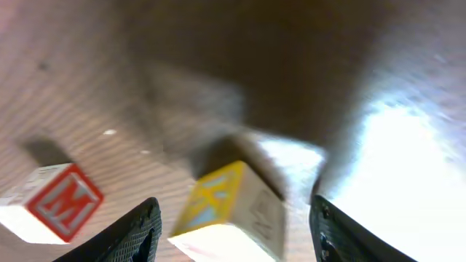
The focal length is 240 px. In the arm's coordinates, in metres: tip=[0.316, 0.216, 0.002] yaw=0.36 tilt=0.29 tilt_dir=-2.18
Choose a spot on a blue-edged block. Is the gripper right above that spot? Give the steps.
Blue-edged block: pixel (233, 211)
Going straight down, the gripper lands at: (230, 216)
Offset right in the image ~ 0.004 m
Offset up in the image ~ 0.018 m
Image right, in the arm's axes = (cos(yaw), sin(yaw)) = (cos(0.36), sin(0.36)) = (0.936, 0.352)
Image up, in the arm's axes = (-sin(yaw), cos(yaw)) = (-0.352, 0.936)
Move = offset right * image right + offset up * image up = 0.004 * (0.936, 0.352) + 0.018 * (-0.352, 0.936) = (-0.003, 0.018) m
Target = tip + move = (0.316, 0.216) + (-0.003, 0.018) = (0.313, 0.234) m
Distance to move = sqrt((-0.003)**2 + 0.018**2) = 0.018 m
Lined up (within 0.02 m)? 0.018 < 0.02, so yes
